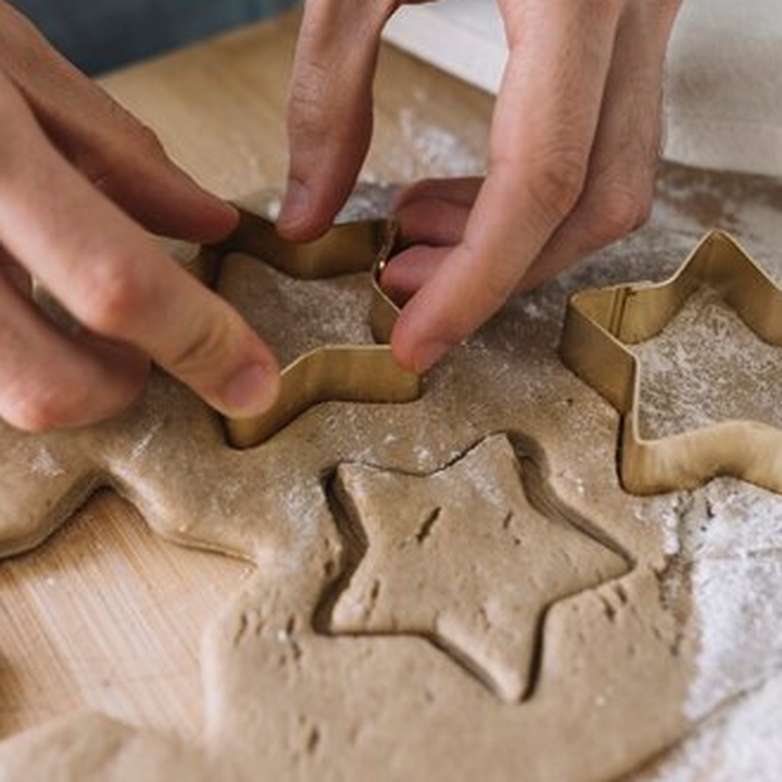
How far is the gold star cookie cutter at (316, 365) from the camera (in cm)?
34.4
